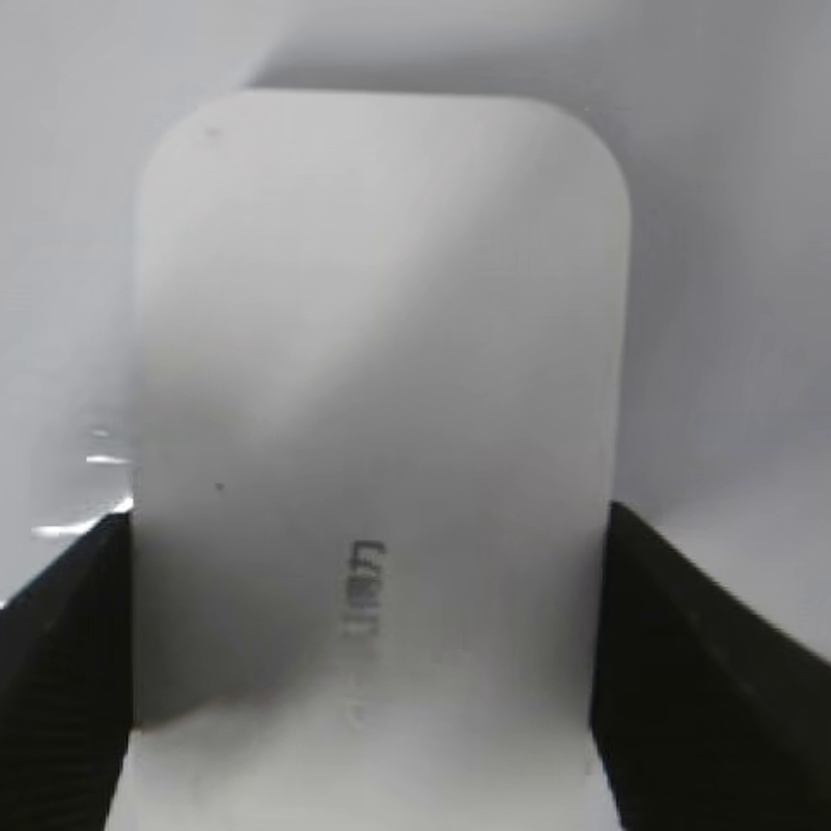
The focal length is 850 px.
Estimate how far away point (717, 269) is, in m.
0.134
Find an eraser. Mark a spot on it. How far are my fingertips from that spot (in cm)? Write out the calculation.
Where the fingertips would meet: at (359, 562), depth ≈ 12.1 cm
Eraser: at (381, 433), depth ≈ 10.4 cm
Forward = object depth - fingertip depth = 10.4 - 12.1 = -1.7 cm
Right of the fingertips ≈ 0.3 cm
Down from the fingertips ≈ -1.9 cm
Straight-line distance = √(forward² + right² + down²) = √((-1.7)² + 0.3² + (-1.9)²) = 2.6 cm
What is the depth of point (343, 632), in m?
0.107
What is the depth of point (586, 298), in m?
0.103
